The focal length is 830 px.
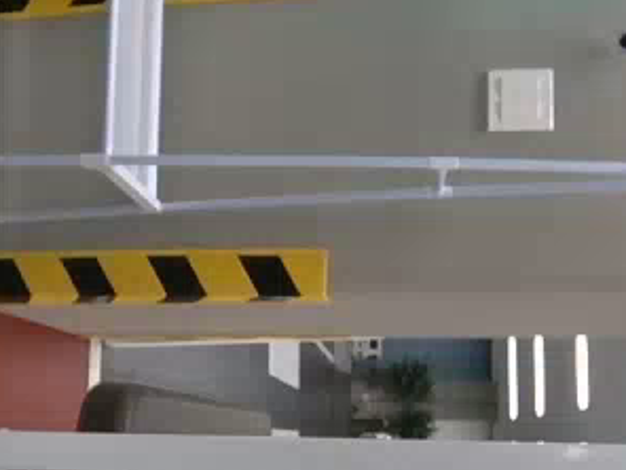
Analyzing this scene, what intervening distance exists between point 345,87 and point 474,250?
1.332 feet

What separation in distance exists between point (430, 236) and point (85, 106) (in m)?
0.727

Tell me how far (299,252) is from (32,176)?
55.4cm

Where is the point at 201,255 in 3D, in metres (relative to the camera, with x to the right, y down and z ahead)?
(-0.218, 0.040, 1.620)

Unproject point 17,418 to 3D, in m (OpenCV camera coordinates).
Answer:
(-0.672, 0.415, 1.805)

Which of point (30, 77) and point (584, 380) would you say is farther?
point (584, 380)

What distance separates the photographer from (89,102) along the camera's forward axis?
5.476ft

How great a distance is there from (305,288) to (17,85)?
736 millimetres

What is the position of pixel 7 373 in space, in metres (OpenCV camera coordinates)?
(-0.681, 0.307, 1.773)

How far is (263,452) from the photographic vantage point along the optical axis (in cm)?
38.6

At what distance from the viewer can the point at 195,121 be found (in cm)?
169.9

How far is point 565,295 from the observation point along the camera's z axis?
164.1cm

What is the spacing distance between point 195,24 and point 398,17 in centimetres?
41.1

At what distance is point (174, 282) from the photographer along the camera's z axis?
5.275 ft

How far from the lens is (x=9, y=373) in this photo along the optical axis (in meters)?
1.782

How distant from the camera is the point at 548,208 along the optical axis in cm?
155.1

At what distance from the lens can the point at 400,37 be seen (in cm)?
168.0

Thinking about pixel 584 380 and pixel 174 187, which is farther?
pixel 584 380

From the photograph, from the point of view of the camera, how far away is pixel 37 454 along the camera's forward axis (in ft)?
1.260

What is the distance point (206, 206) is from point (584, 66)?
73.0 centimetres
